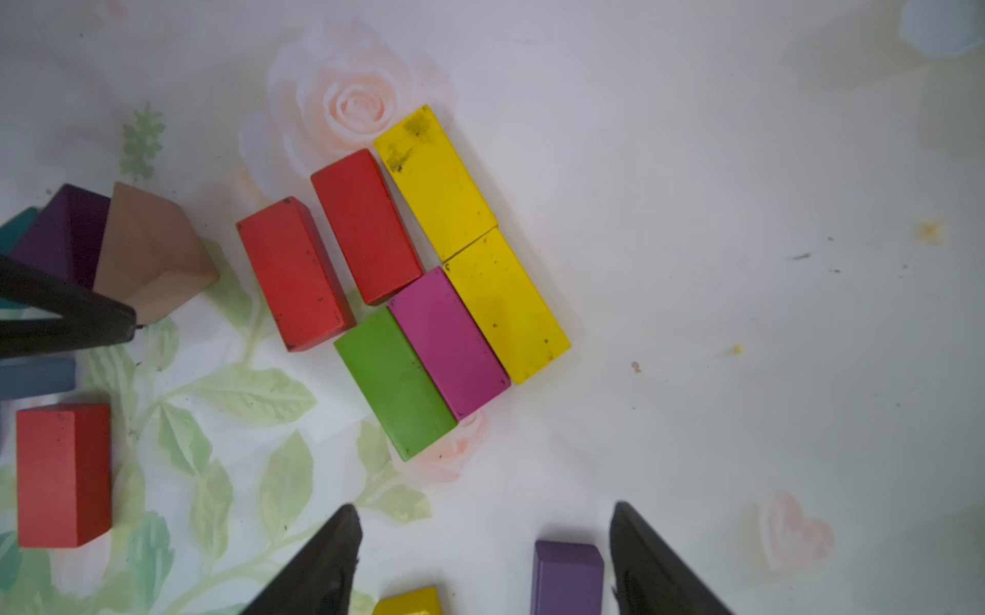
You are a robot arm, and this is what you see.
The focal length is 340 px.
The brick panel: how wide? Report lengths in centimetres. A rough figure will do. 3 centimetres
Along whichever side is longest, how long is the brick panel? Report lengths in centimetres. A rough figure will do. 6 centimetres
